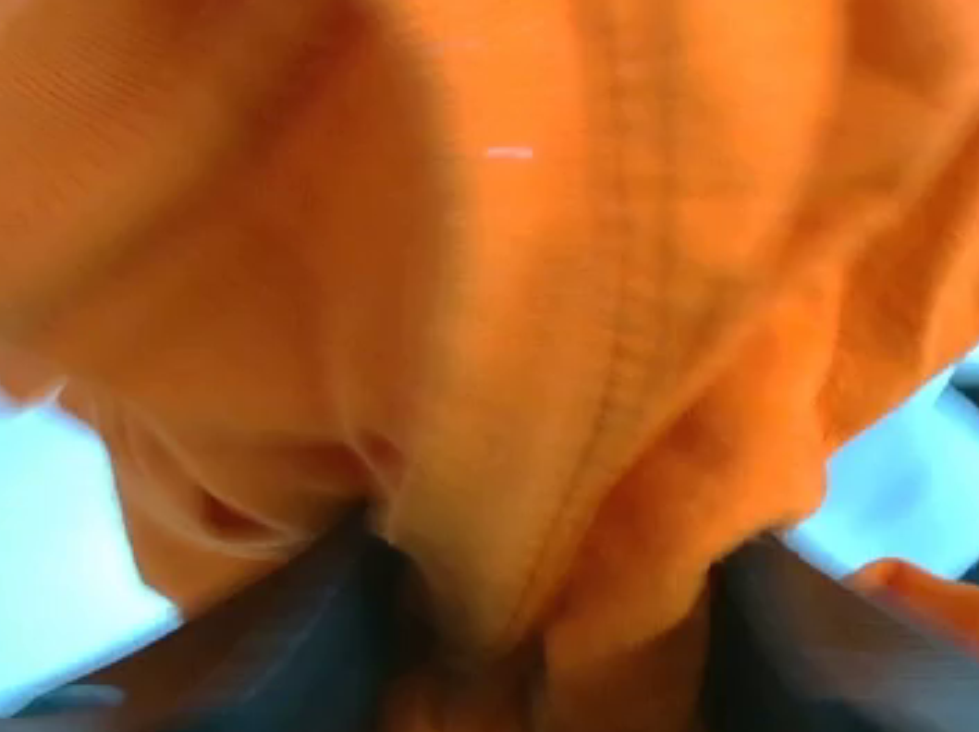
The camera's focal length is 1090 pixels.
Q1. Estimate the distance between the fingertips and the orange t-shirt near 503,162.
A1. Looks like 63 millimeters.

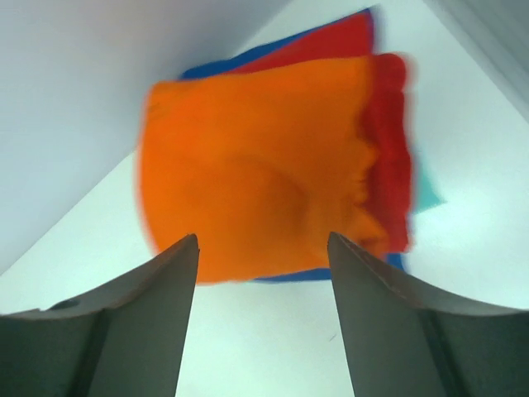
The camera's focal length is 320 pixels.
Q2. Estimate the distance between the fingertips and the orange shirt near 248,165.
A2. Looks like 129 millimeters.

